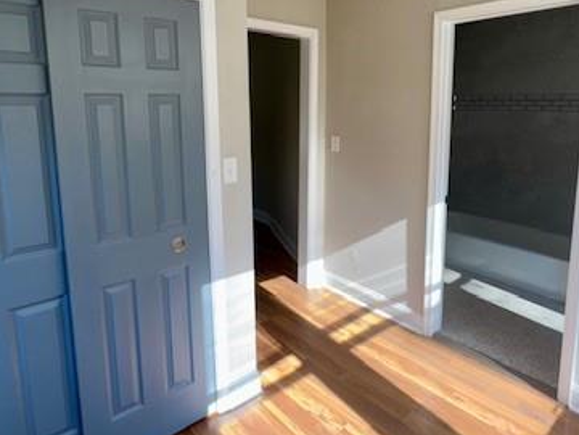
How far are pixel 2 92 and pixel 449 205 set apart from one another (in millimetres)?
3997

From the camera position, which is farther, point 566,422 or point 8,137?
point 566,422

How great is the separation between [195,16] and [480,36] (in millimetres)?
3095

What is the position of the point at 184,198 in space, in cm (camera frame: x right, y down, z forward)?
(-46, -10, 183)

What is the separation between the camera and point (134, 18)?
152 centimetres

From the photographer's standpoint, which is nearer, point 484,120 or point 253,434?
point 253,434

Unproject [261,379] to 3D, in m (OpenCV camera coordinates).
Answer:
(-0.15, 0.88, 2.46)

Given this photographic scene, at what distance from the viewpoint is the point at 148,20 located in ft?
5.10

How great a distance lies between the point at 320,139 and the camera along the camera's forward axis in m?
3.24

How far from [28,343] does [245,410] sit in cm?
111

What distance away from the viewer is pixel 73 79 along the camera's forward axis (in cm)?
144

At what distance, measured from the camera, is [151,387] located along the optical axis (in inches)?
76.6

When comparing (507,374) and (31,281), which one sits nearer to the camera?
(31,281)

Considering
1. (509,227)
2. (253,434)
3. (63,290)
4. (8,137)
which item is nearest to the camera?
(8,137)

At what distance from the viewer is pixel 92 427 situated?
1.81m

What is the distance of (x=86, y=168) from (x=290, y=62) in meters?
2.74

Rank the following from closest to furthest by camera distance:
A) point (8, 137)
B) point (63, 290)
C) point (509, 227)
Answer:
point (8, 137) → point (63, 290) → point (509, 227)

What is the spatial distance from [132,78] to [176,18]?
1.03 ft

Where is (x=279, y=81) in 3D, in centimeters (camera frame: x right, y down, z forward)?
(-11, -143, 411)

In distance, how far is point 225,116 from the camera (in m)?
1.89

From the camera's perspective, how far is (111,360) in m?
1.80

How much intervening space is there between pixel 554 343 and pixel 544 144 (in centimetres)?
170

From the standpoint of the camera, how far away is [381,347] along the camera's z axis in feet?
9.10
